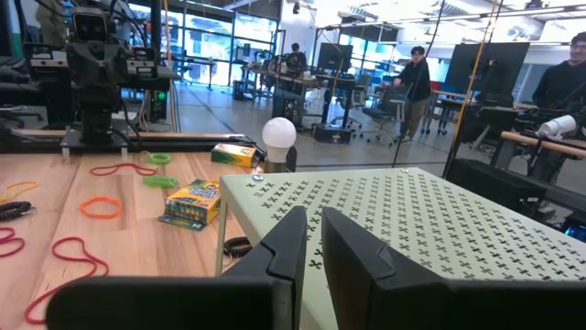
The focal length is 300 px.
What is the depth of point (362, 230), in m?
0.083
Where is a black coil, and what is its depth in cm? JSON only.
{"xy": [19, 209], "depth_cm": 40.1}
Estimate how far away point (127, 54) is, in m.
0.500
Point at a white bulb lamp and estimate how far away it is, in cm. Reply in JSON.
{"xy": [279, 133], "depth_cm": 50.1}
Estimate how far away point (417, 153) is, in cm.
441.0
